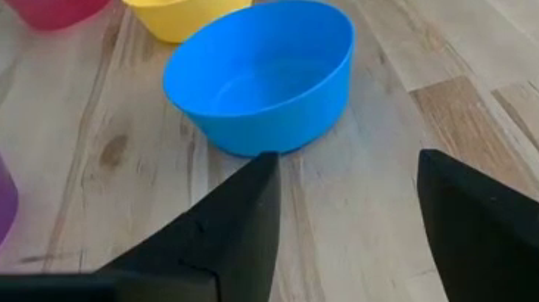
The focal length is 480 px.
[request] Please say whether the blue bowl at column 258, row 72 lies to the right of the robot's hand.
a) Yes b) No
[reply] b)
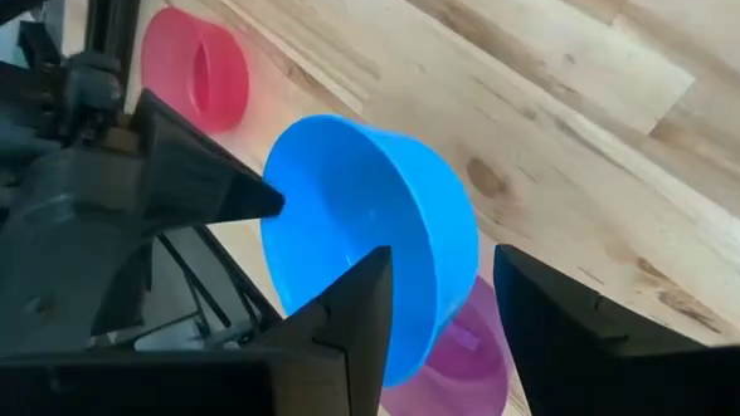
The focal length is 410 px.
[request] Please say whether the blue bowl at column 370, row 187 lies to the right of the robot's hand.
a) Yes b) No
[reply] b)
